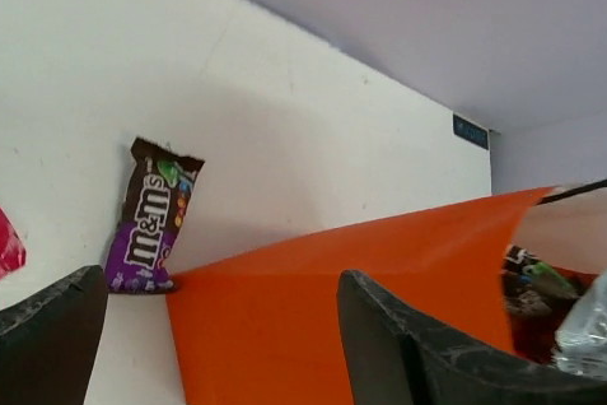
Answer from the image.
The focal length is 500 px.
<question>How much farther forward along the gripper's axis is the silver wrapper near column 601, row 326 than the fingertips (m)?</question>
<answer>0.050</answer>
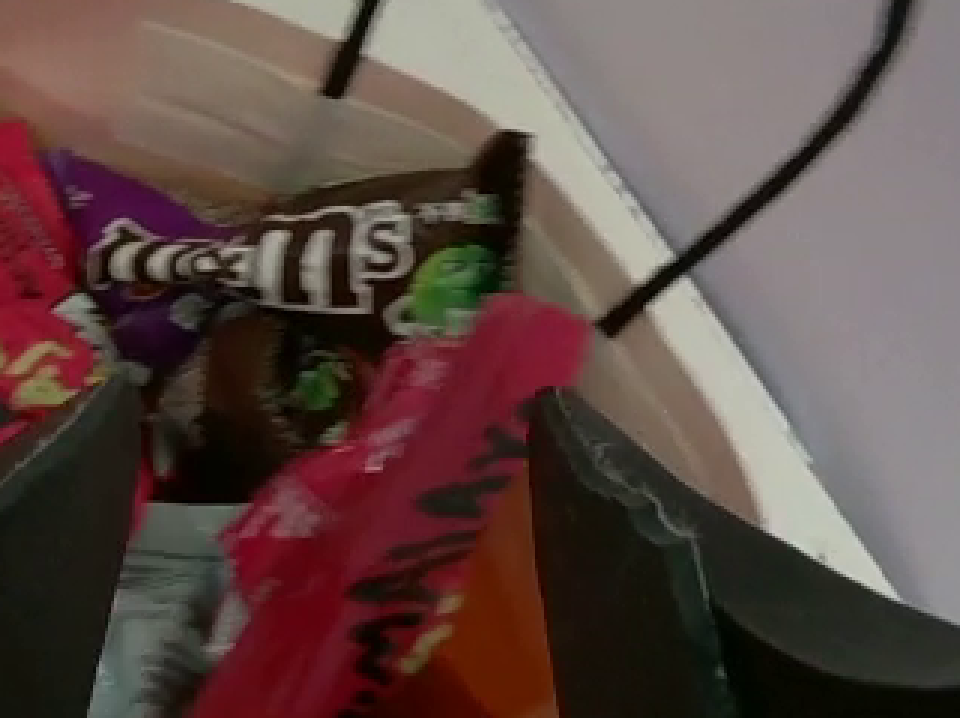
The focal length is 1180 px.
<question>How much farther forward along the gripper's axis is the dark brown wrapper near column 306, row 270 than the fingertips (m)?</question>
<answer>0.061</answer>
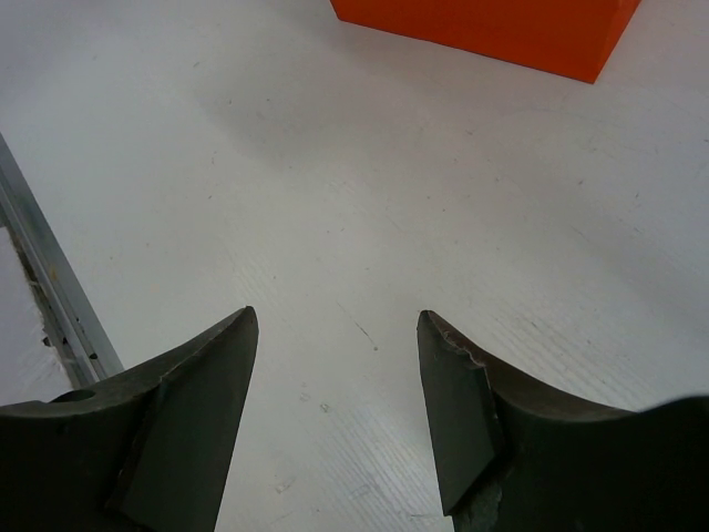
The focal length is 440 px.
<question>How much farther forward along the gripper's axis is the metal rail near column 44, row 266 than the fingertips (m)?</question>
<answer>0.166</answer>
